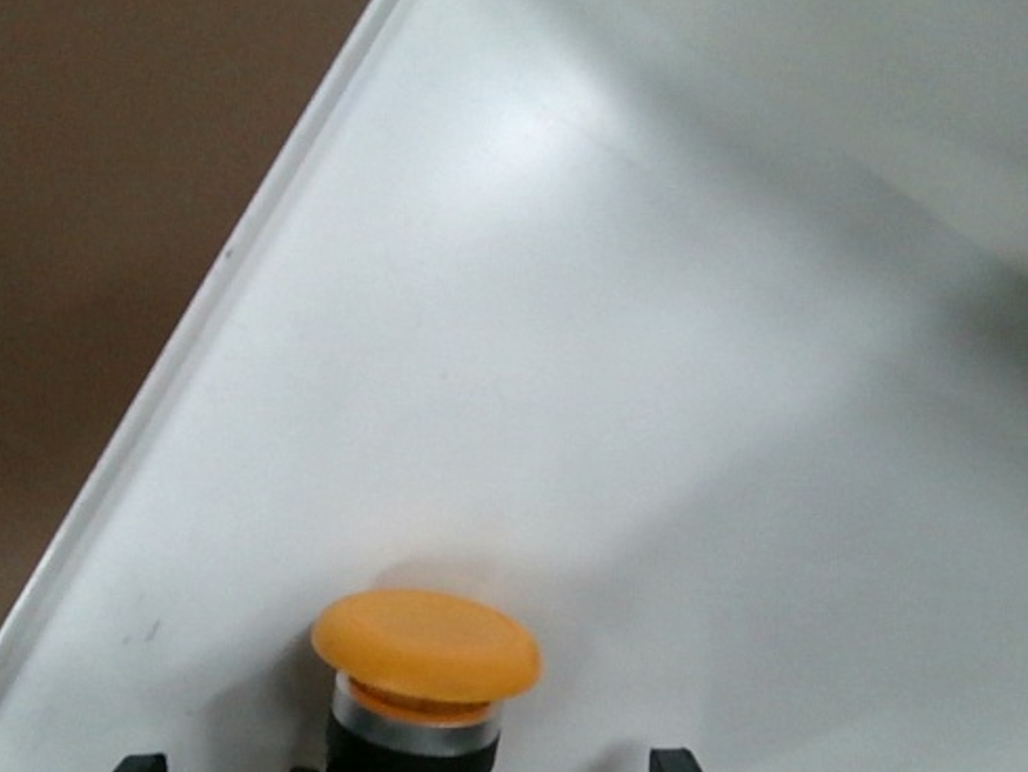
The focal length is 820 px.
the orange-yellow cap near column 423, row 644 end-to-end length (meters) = 0.039
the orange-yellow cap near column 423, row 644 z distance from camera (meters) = 0.136
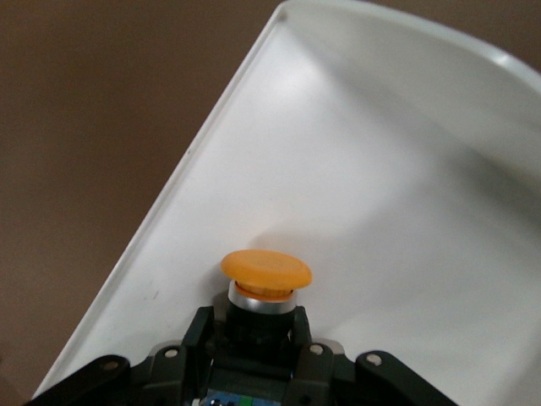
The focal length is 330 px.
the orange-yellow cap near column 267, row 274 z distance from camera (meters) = 0.131
